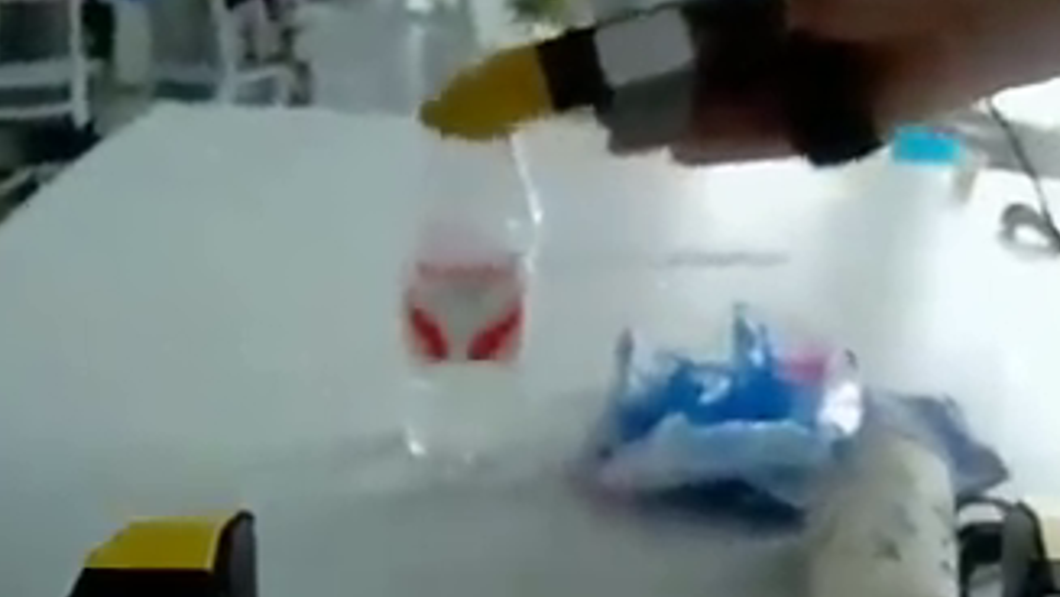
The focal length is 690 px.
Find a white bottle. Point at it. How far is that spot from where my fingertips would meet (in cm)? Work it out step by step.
Where the fingertips would meet: at (596, 488), depth ≈ 12.4 cm
White bottle: at (468, 270), depth ≈ 25.2 cm
Ahead = object depth − fingertip depth = 25.2 − 12.4 = 12.8 cm
Right of the fingertips ≈ -5.0 cm
Down from the fingertips ≈ -3.3 cm
Straight-line distance = √(ahead² + right² + down²) = √(12.8² + (-5.0)² + (-3.3)²) = 14.1 cm
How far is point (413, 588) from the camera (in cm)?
22.6
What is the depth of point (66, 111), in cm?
201.4
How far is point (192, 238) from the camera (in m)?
0.483
